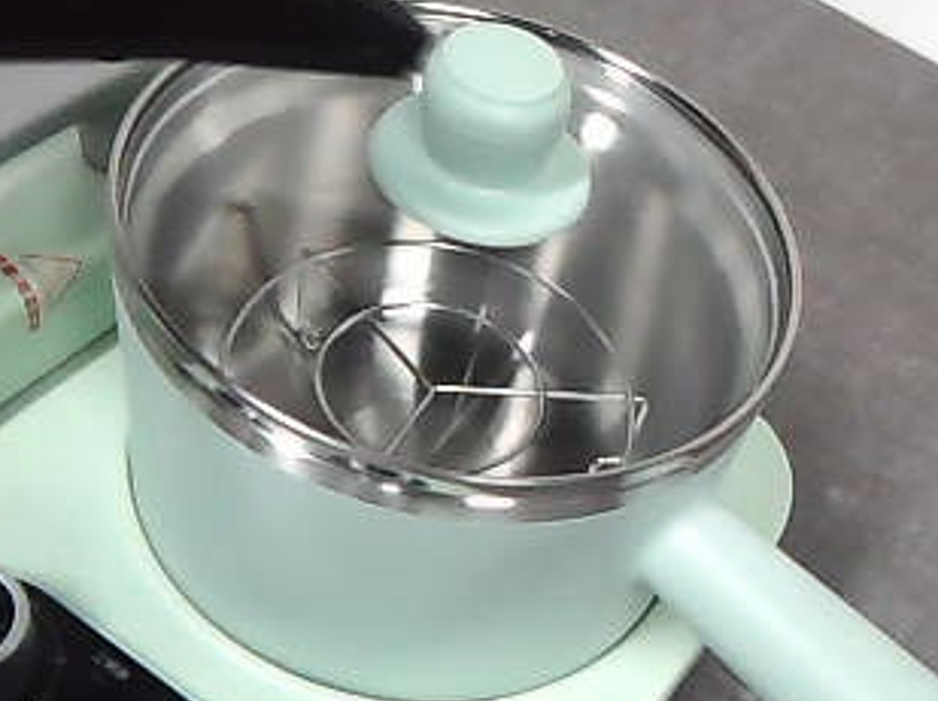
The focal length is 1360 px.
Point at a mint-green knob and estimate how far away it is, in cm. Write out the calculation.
Location: (475, 153)
Edge pixels: (479, 25), (479, 244)
Size in the image = 244 − 25 = 219 px
Physical size ≈ 4.2 cm
Distance from the camera = focal length × physical size / size in the image = 1360 × 4.2 / 219 = 26.1 cm
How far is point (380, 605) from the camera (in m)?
0.30
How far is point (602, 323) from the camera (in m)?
0.37
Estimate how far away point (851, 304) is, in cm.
54.6
